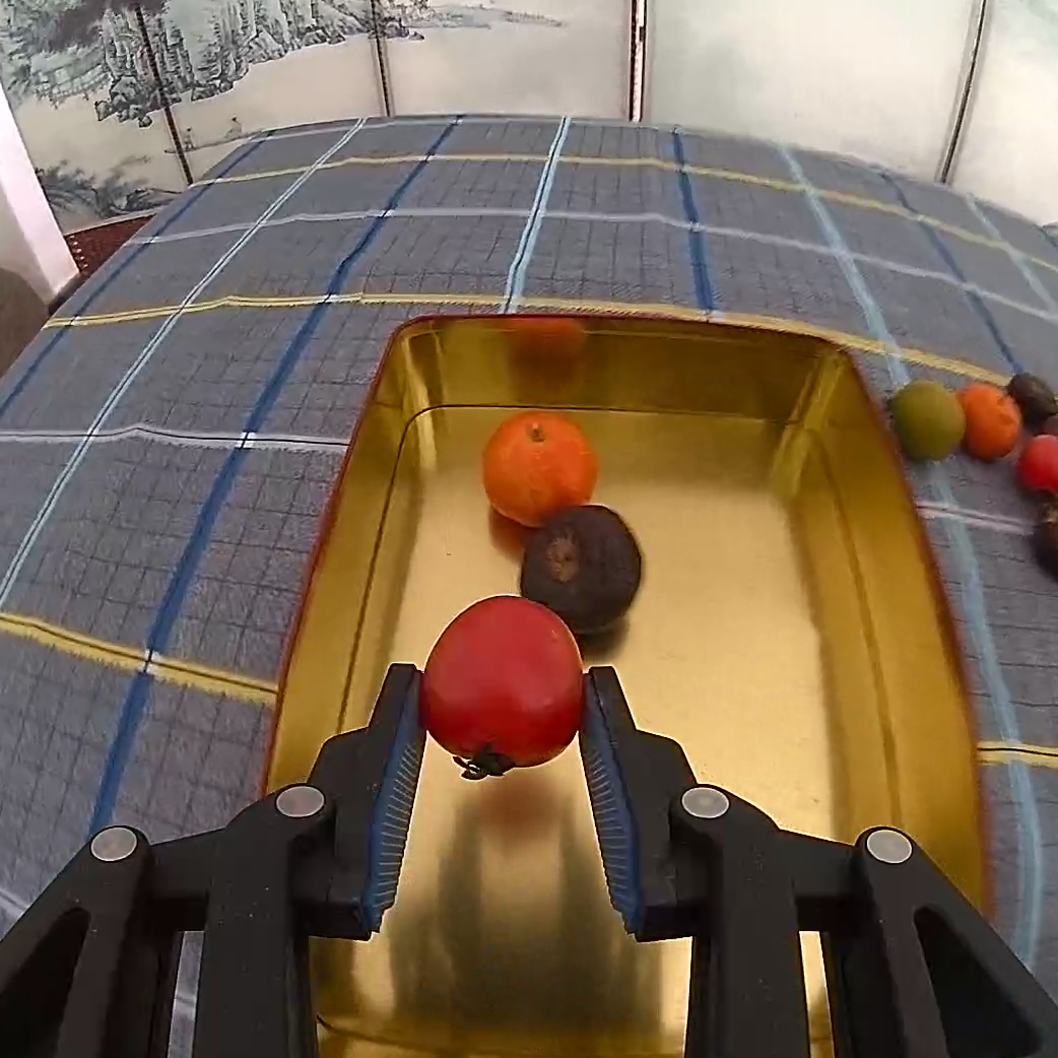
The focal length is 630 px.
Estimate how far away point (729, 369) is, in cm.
22.7
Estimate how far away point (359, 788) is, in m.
0.079
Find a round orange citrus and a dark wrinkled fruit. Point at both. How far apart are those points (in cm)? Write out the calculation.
Round orange citrus: at (539, 466), depth: about 20.3 cm
Dark wrinkled fruit: at (580, 568), depth: about 18.4 cm
Offset in the image plane: about 3.3 cm
Depth offset = 20.3 - 18.4 = 1.9 cm
Straight-line distance = sqrt(offset in the image plane^2 + depth offset^2) = sqrt(3.3^2 + 1.9^2) = 3.8 cm
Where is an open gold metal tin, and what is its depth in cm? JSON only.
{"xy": [882, 545], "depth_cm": 18.0}
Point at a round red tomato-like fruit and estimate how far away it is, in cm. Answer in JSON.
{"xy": [502, 695], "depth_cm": 10.1}
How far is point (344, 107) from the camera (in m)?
0.957
